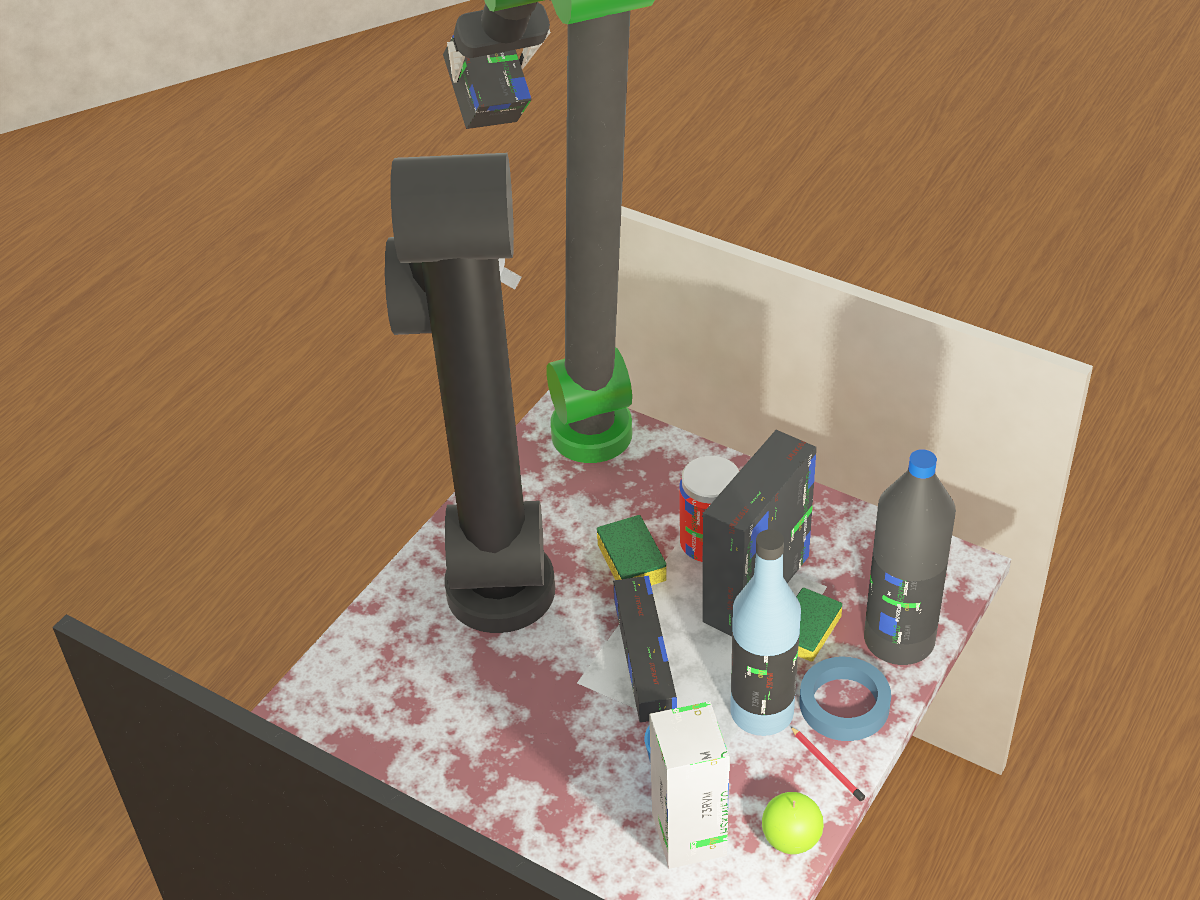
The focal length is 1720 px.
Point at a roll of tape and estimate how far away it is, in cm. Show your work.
Position in the image: (840, 724)
Edges: (800, 699), (890, 699)
Size in the image = 890 − 800 = 90 px
Real size ≈ 10.6 cm
Depth = focal length × real size / size in the image = 1720 × 10.6 / 90 = 202.6 cm
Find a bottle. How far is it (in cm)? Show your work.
Position in the image: (909, 564)
Edges: (873, 551), (947, 562)
Size in the image = √((947 − 873)² + (562 − 551)²) = 75 px
Real size ≈ 8.5 cm
Depth = focal length × real size / size in the image = 1720 × 8.5 / 75 = 194.9 cm
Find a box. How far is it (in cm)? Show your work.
Position in the image: (490, 89)
Edges: (455, 91), (521, 71)
Size in the image = √((521 − 455)² + (91 − 71)²) = 69 px
Real size ≈ 9.7 cm
Depth = focal length × real size / size in the image = 1720 × 9.7 / 69 = 241.8 cm
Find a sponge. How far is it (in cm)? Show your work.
Position in the image: (631, 550)
Edges: (608, 565), (654, 542)
Size in the image = √((654 − 608)² + (565 − 542)²) = 51 px
Real size ≈ 6.9 cm
Depth = focal length × real size / size in the image = 1720 × 6.9 / 51 = 232.7 cm
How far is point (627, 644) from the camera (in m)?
2.09
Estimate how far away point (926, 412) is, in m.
2.36
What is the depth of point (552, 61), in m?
4.35
